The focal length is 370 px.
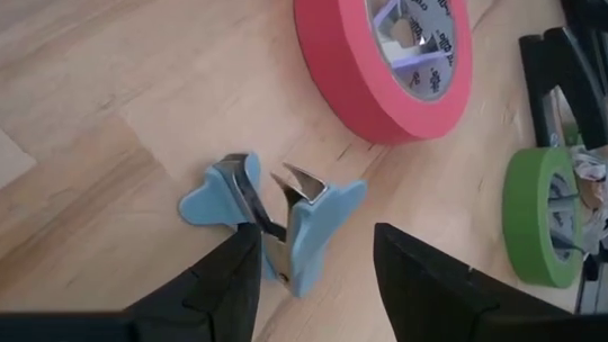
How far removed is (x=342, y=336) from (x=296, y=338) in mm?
29

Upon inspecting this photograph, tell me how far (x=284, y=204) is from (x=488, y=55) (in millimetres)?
244

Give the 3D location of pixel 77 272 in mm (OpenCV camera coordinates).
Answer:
(-64, 29, 98)

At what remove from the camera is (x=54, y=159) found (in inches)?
3.82

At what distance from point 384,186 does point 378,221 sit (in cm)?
1.9

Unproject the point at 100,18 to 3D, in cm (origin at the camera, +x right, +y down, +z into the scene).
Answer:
(-6.2, -4.6, 10.8)

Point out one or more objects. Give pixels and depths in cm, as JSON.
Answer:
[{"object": "light-blue staple remover", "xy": [301, 226], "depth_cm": 9.6}]

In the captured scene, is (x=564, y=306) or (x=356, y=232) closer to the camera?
(x=356, y=232)

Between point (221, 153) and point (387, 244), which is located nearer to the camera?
point (387, 244)

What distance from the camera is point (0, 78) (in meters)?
0.090

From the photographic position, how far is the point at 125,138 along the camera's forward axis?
0.361ft

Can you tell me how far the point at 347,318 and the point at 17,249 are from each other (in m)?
0.133

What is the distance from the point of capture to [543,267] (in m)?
0.285

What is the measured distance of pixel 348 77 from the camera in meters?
0.154

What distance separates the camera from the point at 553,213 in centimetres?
31.4

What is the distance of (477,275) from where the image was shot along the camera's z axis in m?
0.074

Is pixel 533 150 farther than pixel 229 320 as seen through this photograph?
Yes

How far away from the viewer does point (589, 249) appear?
15.75 inches
